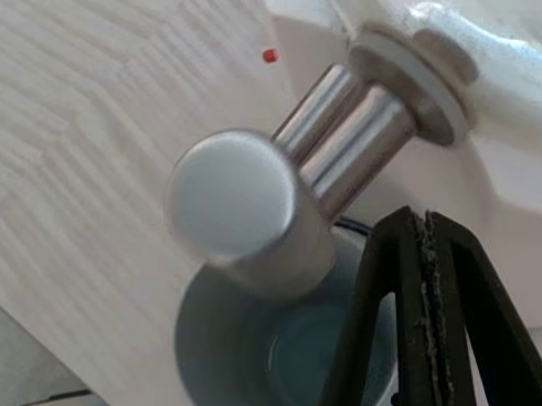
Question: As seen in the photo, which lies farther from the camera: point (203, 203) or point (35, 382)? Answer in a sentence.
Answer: It's point (35, 382).

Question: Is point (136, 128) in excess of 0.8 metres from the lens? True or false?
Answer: false

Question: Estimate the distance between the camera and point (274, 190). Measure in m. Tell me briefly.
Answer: Close to 0.122 metres.

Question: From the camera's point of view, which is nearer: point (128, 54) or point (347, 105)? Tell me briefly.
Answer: Point (347, 105), I think.

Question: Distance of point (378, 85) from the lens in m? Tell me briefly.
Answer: 0.146 metres.

